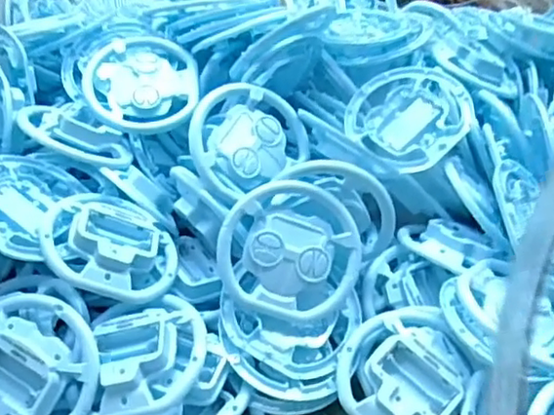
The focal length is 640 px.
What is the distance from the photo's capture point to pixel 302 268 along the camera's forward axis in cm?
47.0

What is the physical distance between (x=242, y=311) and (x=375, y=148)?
19.3cm

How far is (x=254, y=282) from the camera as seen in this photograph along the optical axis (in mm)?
477

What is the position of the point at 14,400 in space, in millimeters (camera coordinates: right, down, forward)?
(-169, 125, 406)

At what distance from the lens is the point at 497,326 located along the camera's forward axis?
0.45 metres

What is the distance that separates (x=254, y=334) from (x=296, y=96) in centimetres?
24.4

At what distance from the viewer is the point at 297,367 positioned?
461 millimetres

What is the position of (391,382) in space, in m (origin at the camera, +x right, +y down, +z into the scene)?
(0.078, 0.119, 0.439)

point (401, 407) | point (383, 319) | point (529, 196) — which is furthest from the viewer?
point (529, 196)

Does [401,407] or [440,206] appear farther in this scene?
[440,206]

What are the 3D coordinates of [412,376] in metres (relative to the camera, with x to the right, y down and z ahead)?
(0.093, 0.117, 0.446)

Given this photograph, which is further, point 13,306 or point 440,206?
point 440,206

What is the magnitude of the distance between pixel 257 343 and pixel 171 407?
7.8 centimetres

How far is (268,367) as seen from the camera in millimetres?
460

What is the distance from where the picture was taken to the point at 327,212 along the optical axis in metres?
0.48

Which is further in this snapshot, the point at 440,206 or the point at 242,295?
the point at 440,206

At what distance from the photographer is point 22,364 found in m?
0.41

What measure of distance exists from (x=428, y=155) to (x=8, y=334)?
353mm

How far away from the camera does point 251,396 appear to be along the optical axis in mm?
451

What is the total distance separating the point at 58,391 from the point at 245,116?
25.2cm

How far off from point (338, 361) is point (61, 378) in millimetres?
192

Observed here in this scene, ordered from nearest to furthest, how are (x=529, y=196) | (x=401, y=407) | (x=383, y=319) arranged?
(x=401, y=407) → (x=383, y=319) → (x=529, y=196)

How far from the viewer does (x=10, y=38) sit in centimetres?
55.1
